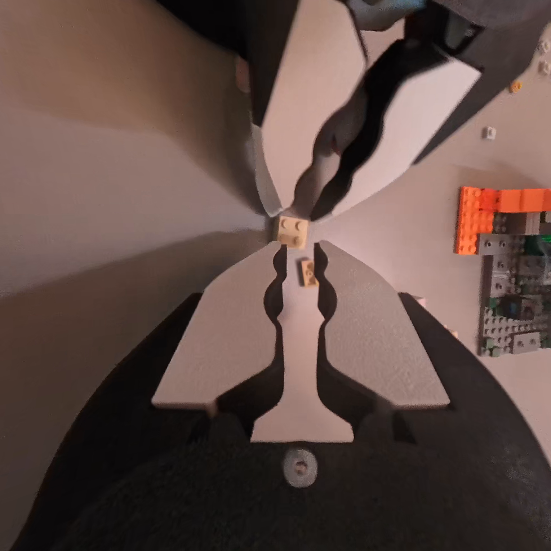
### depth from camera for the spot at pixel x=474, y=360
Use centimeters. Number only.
6.9

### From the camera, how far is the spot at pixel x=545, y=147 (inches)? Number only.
8.5

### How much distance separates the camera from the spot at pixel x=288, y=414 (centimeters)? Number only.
17.7

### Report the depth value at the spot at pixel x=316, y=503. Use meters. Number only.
0.047

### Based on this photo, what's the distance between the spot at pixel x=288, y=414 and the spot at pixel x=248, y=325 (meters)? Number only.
0.116

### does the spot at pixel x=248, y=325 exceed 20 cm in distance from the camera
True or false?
false

